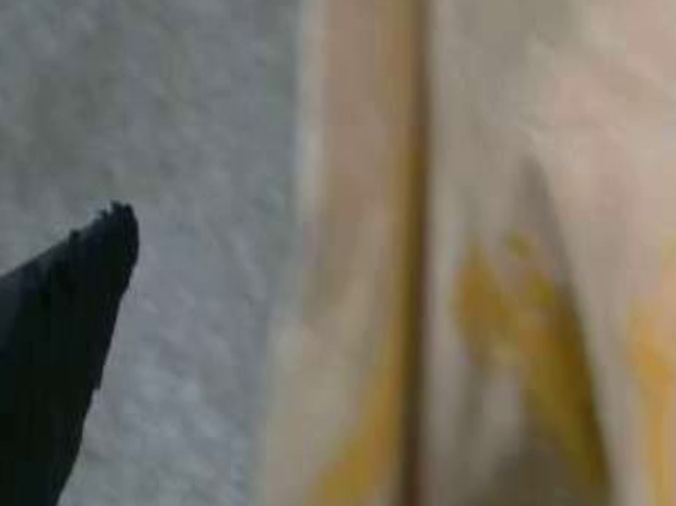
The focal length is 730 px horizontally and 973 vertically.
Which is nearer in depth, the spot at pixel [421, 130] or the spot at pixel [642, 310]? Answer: the spot at pixel [642, 310]
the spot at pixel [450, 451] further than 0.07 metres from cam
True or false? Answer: true
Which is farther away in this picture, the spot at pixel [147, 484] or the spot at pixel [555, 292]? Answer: the spot at pixel [147, 484]
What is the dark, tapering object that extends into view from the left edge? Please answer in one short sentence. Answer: It appears to be a finger of the gripper.
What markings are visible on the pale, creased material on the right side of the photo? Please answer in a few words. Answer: Irregular yellow patches
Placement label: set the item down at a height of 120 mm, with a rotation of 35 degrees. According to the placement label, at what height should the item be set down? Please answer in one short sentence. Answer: The item should be set down at a height of 120 mm.
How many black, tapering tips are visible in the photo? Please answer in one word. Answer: One
